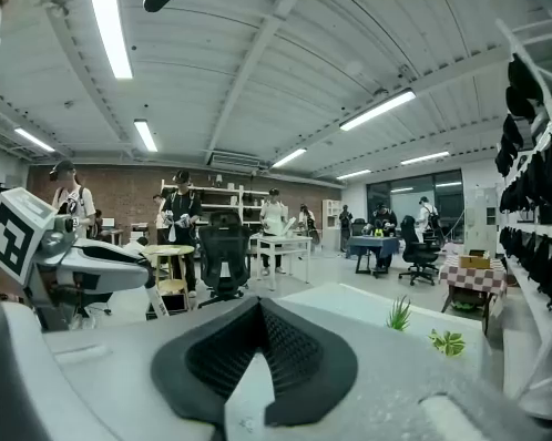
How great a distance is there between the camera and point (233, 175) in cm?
432.3

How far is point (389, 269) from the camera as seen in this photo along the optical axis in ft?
10.206

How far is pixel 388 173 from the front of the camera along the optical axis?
4545 millimetres

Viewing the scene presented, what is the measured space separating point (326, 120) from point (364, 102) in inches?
28.63

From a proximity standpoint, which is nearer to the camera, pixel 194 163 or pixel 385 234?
pixel 385 234

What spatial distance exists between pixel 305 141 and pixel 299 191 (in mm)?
1934

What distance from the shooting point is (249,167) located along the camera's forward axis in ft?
14.223

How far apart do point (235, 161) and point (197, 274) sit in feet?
9.114

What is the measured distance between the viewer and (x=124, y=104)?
5.478 ft

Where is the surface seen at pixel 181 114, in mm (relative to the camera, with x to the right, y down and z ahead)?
(-1557, -1785, 2252)

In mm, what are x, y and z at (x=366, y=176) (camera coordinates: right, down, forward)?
(2963, -1407, 5085)

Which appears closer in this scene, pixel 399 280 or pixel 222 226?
pixel 222 226

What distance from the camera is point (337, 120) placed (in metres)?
2.616

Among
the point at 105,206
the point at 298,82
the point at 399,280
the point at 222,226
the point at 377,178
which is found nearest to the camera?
the point at 222,226

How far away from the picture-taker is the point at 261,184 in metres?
4.651

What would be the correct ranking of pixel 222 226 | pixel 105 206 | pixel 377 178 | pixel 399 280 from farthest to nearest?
pixel 377 178 > pixel 105 206 > pixel 399 280 > pixel 222 226

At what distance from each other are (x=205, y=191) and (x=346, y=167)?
390.7 cm

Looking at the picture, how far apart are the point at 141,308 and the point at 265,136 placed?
3591 millimetres

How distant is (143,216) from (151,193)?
62.0cm

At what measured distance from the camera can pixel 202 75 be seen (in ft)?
5.079

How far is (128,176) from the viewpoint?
10.446 ft

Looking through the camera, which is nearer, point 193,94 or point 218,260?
point 218,260

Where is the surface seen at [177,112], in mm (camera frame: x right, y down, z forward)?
(-1584, -1792, 2184)
